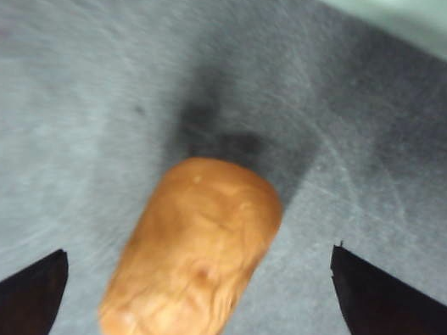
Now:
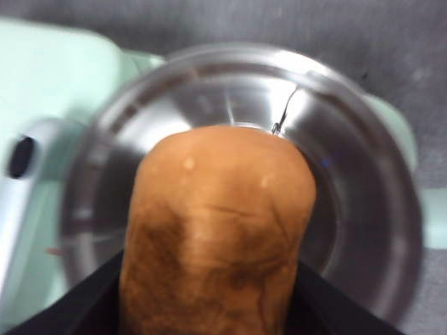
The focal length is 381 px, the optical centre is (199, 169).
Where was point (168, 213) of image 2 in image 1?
moved
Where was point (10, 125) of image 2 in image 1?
out of view
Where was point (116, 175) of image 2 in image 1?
out of view
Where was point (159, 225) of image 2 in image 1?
moved
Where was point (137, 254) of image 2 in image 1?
moved
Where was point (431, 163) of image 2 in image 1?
out of view
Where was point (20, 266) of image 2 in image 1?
out of view
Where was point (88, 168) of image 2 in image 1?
out of view
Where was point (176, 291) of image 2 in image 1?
moved
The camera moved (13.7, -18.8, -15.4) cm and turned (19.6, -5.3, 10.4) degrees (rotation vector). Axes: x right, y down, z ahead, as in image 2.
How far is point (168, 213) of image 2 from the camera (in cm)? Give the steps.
Match in image 1: it moved, so can't triangulate
Depth by eye ≈ 8.7 cm
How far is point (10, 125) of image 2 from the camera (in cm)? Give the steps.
Match in image 1: out of view, so can't triangulate
Depth by eye ≈ 24.2 cm
